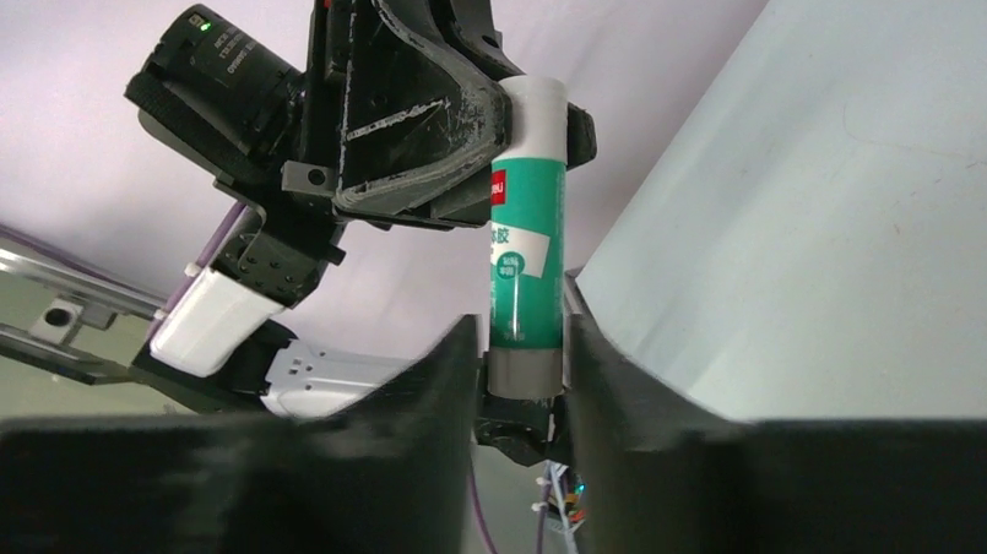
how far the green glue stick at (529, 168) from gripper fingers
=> 45 mm.
